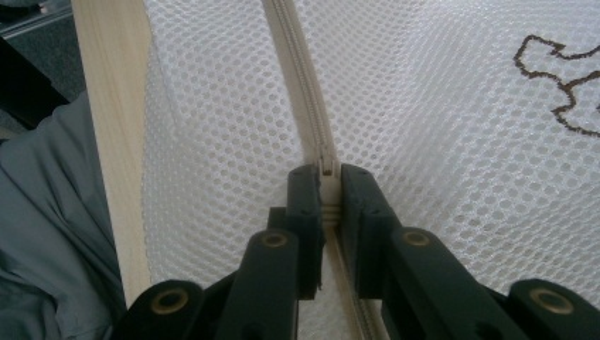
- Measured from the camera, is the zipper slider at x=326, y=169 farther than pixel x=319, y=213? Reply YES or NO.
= YES
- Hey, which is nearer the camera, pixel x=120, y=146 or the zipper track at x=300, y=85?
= zipper track at x=300, y=85
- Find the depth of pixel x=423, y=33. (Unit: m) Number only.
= 0.143
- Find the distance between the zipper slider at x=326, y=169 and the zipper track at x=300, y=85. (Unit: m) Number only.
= 0.033
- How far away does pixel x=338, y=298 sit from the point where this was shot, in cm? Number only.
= 9.4
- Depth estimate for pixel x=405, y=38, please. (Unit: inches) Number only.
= 5.7
